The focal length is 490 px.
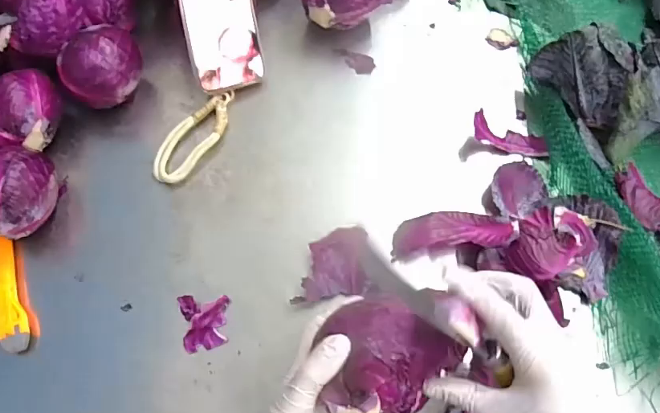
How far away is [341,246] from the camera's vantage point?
457mm

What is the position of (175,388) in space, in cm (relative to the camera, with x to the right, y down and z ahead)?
(-14.2, 15.9, 40.9)

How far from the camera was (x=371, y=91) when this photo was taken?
1.764ft

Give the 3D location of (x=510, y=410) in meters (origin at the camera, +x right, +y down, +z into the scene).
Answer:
(0.108, 0.119, 0.261)

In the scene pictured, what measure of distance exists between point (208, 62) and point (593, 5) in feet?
1.718

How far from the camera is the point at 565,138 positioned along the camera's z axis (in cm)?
46.3

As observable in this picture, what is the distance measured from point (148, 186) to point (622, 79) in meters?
0.509

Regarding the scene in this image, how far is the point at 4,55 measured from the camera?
514 mm

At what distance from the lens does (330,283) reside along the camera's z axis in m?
0.441

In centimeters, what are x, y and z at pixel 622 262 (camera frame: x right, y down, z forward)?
(28.7, 4.4, 42.2)

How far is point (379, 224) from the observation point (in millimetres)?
462

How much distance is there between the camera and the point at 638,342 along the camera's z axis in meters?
0.386

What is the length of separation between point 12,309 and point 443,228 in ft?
1.440

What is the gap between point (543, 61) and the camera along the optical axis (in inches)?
19.65

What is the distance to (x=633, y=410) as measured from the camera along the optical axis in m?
0.381

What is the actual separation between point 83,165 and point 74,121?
0.073 metres
